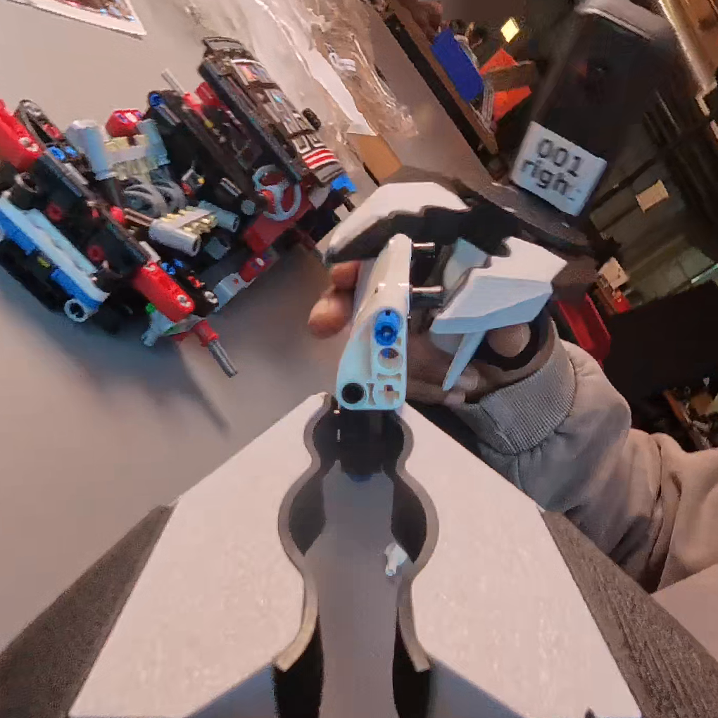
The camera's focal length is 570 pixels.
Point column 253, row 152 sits 29.1 cm from the camera.
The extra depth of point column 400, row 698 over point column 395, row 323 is 6.9 cm.
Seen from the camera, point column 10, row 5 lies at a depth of 29.3 cm.
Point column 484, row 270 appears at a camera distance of 20.0 cm.
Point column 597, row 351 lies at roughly 111.8 cm from the camera.
